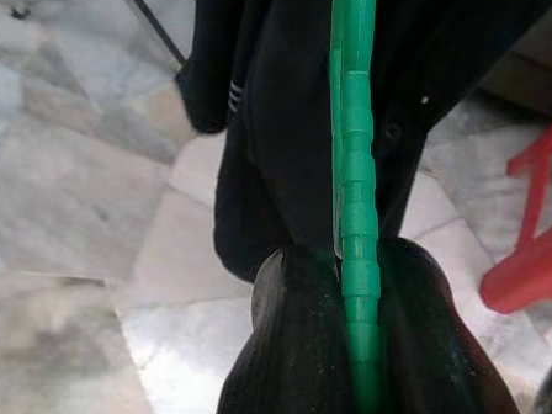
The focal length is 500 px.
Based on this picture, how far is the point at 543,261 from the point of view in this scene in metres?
0.730

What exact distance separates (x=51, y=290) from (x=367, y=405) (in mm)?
858

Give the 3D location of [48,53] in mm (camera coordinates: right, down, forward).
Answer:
(-447, -302, 1043)

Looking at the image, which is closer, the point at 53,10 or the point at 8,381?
the point at 8,381

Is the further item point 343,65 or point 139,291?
point 139,291

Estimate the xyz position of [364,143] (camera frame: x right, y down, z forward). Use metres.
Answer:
(0.015, -0.011, 0.086)

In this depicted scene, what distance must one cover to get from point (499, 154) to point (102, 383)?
2.723 feet

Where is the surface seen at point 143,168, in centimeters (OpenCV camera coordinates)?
(-23.8, -6.9, 93.5)

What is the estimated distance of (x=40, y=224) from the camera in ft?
2.885

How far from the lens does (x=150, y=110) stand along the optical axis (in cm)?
99.2

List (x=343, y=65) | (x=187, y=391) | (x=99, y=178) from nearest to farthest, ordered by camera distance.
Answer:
(x=343, y=65)
(x=187, y=391)
(x=99, y=178)

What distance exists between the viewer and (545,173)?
35.19 inches

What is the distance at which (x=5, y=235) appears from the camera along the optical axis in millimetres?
869

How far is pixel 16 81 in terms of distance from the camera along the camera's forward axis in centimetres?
100.9

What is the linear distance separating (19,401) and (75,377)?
0.271ft

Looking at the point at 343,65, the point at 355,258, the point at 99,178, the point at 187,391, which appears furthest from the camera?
the point at 99,178

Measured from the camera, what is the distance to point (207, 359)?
78.1 centimetres

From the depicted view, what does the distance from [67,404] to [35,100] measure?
1.869 feet

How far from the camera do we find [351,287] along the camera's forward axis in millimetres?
72

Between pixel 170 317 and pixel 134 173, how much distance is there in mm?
279

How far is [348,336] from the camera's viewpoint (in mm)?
67

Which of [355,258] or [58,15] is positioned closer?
[355,258]

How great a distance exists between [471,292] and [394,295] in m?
0.864
